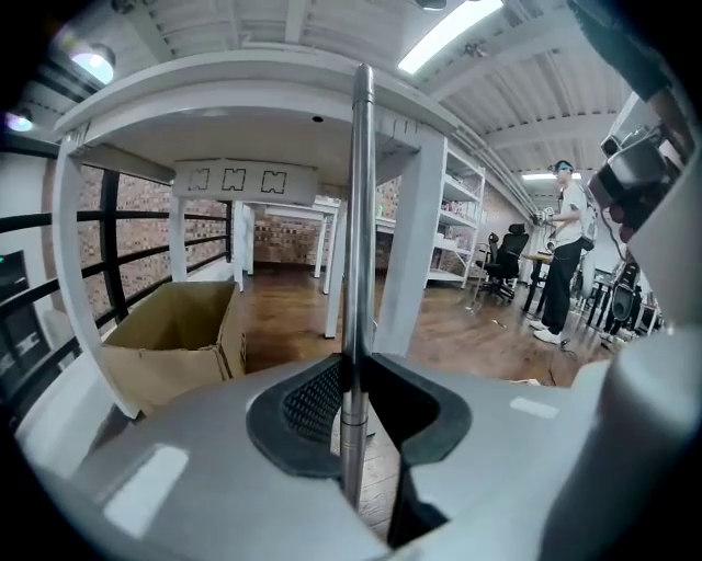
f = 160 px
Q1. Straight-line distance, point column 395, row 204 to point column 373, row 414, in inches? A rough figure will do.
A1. 92

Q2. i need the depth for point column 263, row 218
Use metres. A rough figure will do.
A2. 1.65

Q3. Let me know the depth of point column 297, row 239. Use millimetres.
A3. 1845

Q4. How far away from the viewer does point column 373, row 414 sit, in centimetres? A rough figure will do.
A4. 33

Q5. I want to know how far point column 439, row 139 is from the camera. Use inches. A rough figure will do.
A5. 8

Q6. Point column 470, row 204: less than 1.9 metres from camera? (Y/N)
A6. N.

